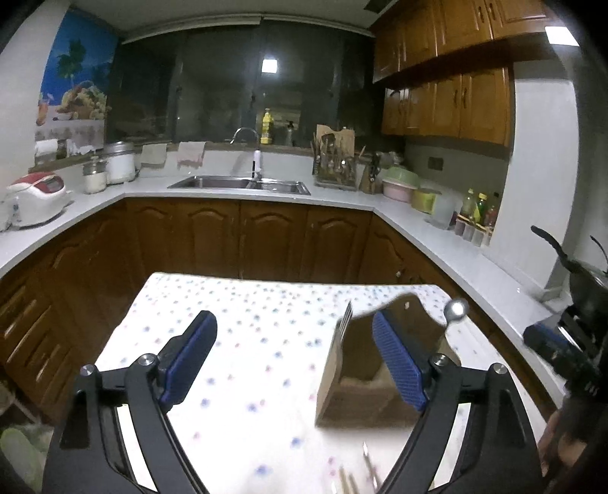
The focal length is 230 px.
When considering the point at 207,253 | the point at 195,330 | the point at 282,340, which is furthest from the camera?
the point at 207,253

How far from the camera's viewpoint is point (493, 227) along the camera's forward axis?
771mm

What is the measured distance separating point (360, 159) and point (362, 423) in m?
1.628

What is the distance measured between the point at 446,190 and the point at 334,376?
1.510 metres

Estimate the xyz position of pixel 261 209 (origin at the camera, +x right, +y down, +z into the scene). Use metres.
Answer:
(-0.159, -0.206, 1.176)

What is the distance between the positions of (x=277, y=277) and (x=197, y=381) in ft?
3.537

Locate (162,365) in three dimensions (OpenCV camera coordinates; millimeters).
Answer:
(-46, 41, 66)

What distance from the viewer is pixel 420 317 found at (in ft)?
0.743

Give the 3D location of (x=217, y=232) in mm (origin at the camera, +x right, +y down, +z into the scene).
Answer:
(-402, -95, 1208)

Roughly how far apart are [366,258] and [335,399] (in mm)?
1141

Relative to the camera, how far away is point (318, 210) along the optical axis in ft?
3.943

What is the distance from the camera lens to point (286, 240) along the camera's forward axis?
126.0 centimetres

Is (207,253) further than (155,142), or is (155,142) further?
(155,142)

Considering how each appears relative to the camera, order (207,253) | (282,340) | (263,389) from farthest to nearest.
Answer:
(207,253)
(282,340)
(263,389)

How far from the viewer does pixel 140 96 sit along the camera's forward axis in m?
1.374

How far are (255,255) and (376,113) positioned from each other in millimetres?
1503

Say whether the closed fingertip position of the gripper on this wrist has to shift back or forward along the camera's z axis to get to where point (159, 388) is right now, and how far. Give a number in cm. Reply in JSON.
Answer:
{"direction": "back", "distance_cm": 7.1}

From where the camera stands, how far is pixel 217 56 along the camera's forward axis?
134.8 cm

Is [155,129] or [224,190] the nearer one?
[224,190]

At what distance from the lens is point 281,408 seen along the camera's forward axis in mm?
262

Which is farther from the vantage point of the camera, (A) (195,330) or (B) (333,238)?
(B) (333,238)

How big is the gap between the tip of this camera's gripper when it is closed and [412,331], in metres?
0.181

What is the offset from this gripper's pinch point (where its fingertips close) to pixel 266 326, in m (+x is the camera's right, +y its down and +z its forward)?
(-0.047, 0.104, 0.278)

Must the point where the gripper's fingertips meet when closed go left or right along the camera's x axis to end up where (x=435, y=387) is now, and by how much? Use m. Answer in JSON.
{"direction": "right", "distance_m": 0.048}

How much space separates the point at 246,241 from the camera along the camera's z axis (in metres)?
1.243

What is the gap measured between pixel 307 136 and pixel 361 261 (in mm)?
1037

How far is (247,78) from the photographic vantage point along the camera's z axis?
1.456 meters
